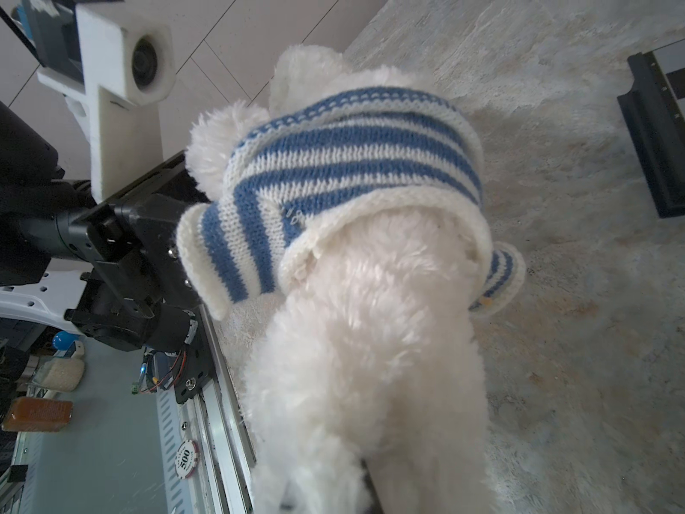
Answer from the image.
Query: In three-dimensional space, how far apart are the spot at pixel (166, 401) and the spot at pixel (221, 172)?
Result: about 0.430m
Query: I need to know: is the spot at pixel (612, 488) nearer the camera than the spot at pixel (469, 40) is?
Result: yep
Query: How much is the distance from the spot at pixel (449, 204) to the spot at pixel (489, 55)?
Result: about 0.407m
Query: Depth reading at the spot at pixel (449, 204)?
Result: about 0.095m
